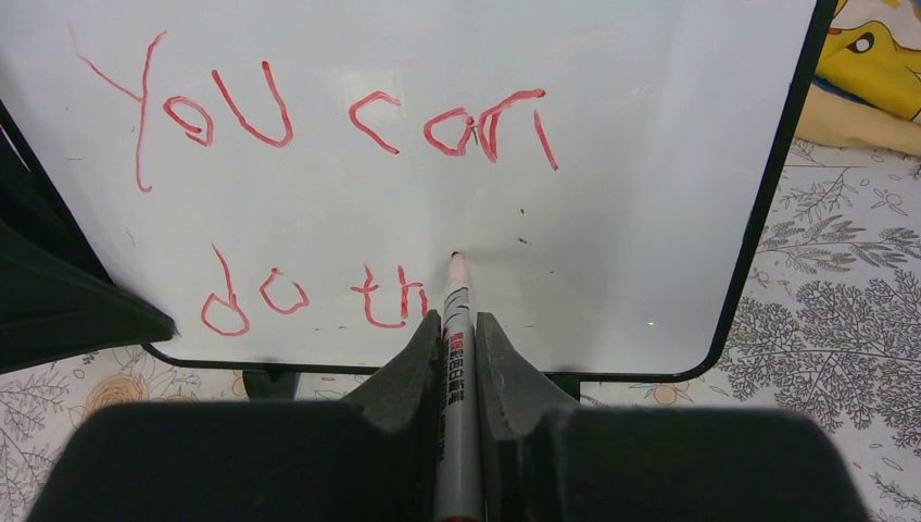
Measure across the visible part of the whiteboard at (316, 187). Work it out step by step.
Real span ≈ 29.0 cm
Edge pixels: (57, 187), (757, 187)
Span in pixels = 757 - 57 = 700 px
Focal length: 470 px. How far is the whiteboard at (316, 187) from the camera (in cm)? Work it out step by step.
Depth = focal length × real span / span in pixels = 470 × 29.0 / 700 = 19.5 cm
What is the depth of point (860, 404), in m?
0.240
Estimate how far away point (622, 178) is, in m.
0.177
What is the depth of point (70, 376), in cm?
28.8
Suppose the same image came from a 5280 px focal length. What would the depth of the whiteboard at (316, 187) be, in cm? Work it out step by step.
Depth = focal length × real span / span in pixels = 5280 × 29.0 / 700 = 218.7 cm
